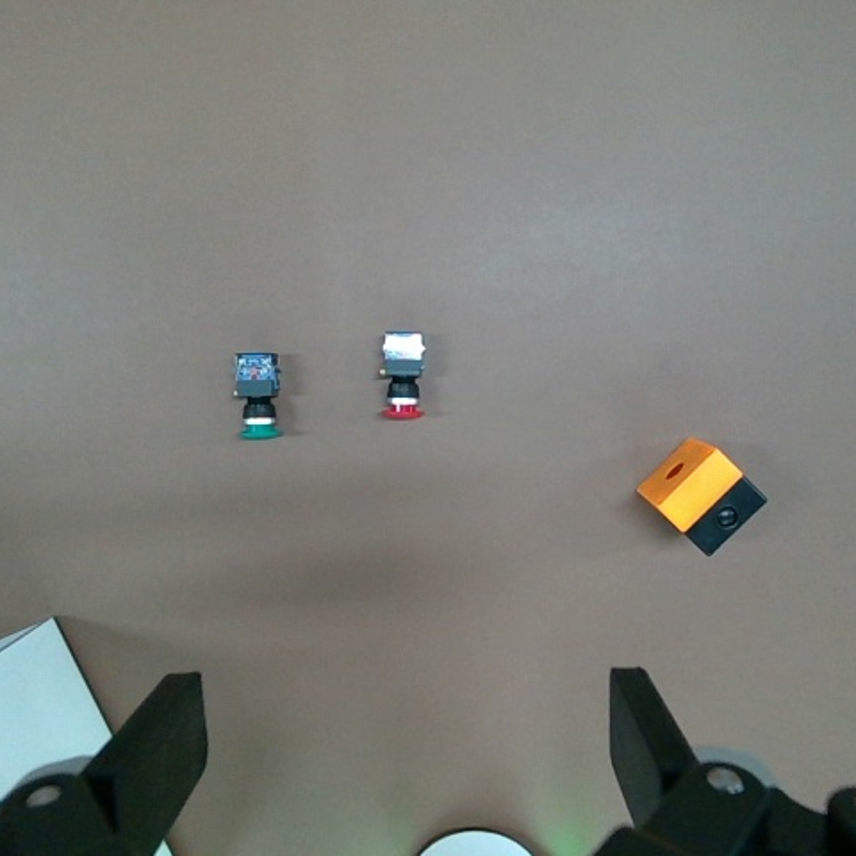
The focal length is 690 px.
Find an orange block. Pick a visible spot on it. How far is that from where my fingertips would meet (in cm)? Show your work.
Where the fingertips would meet: pixel (408, 682), depth: about 16.4 cm
Orange block: pixel (692, 480), depth: about 58.4 cm
Ahead = object depth - fingertip depth = 58.4 - 16.4 = 42.0 cm
Right of the fingertips: about 21.3 cm
Down from the fingertips: about -1.8 cm
Total distance = sqrt(ahead^2 + right^2 + down^2) = sqrt(42.0^2 + 21.3^2 + (-1.8)^2) = 47.1 cm
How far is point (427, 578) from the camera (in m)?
0.68
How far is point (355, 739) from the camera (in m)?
0.70
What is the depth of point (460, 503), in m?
0.67
